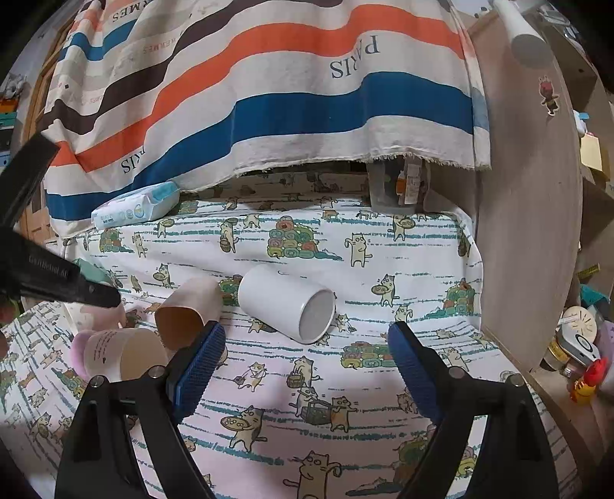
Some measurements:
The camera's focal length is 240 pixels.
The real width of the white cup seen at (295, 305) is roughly 7.2 centimetres.
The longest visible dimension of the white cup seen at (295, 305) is 13.1 centimetres.
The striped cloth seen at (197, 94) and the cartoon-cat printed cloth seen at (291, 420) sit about 49.3 centimetres from each other.
